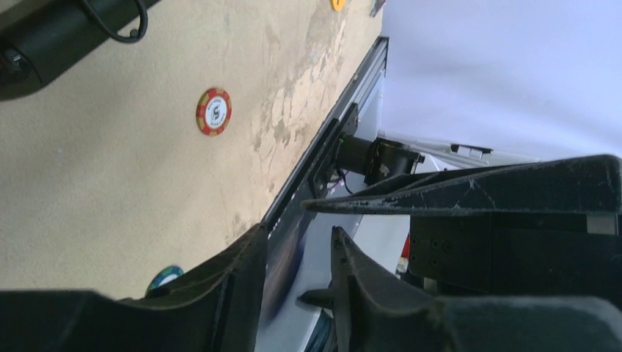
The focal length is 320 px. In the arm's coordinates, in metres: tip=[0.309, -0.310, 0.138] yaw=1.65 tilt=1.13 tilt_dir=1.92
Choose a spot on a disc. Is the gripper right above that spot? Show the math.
Disc: at (214, 103)
Where the gripper would land: (115, 165)
Offset right in the picture ≈ 0.091 m
Offset up in the picture ≈ 0.010 m
Picture right, in the arm's axes = (cos(yaw), sin(yaw)) = (cos(1.65), sin(1.65)) = (-0.079, 0.997)
Picture up, in the arm's axes = (-sin(yaw), cos(yaw)) = (-0.997, -0.079)
Move = offset right × picture right + offset up × picture up = 0.091 × (-0.079, 0.997) + 0.010 × (-0.997, -0.079) = (-0.017, 0.090) m
Goal = tip + move = (0.309, -0.310) + (-0.017, 0.090) = (0.292, -0.220) m
Distance to move = √((-0.017)² + 0.090²) = 0.092 m
Lined up (within 0.02 m)? 0.092 ≥ 0.02, so no
